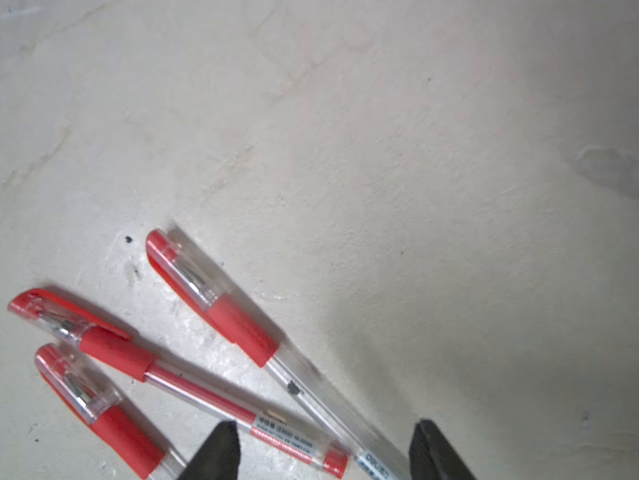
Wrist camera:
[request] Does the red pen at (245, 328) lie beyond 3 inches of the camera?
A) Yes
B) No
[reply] A)
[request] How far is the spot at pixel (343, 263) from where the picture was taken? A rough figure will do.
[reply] 6 inches.
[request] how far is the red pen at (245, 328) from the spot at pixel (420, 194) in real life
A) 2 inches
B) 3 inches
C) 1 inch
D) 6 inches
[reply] B)
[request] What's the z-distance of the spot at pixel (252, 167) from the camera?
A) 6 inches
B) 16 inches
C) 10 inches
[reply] A)
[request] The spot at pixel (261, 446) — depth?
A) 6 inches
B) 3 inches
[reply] A)
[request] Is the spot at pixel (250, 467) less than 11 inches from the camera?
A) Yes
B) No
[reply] A)
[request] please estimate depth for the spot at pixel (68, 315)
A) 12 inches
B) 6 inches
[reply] B)
